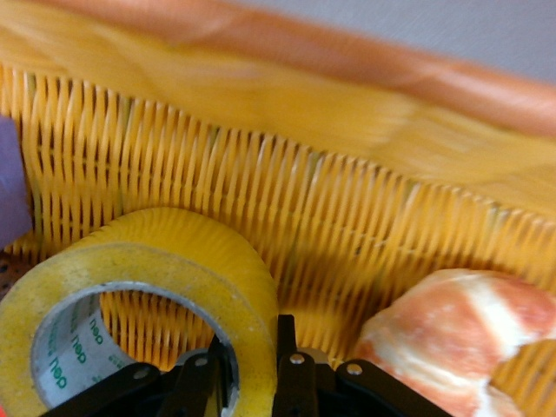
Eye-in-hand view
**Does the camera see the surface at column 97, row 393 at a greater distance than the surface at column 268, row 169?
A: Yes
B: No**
B: No

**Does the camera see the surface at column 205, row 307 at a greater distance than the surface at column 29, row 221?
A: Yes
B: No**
B: No

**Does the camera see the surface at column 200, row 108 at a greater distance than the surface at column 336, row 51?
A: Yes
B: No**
A: Yes

